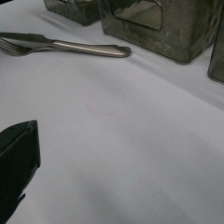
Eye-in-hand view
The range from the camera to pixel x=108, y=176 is 14.9 centimetres.
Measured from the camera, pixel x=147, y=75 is 22.4 centimetres away.
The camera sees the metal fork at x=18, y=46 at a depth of 30.2 centimetres.
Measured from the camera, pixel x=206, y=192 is 13.0 centimetres away.
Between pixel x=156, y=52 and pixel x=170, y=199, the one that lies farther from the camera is pixel x=156, y=52.
